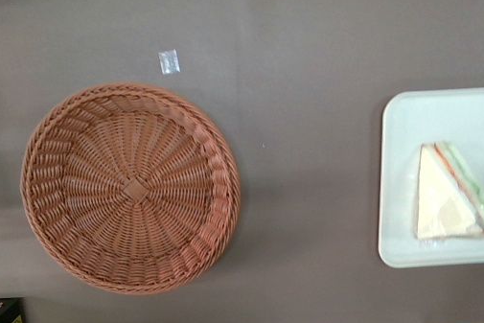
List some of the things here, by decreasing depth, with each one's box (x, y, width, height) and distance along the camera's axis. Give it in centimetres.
- brown wicker basket: [21, 83, 220, 211], 54.6 cm
- clear tape piece: [159, 50, 21, 25], 51.8 cm

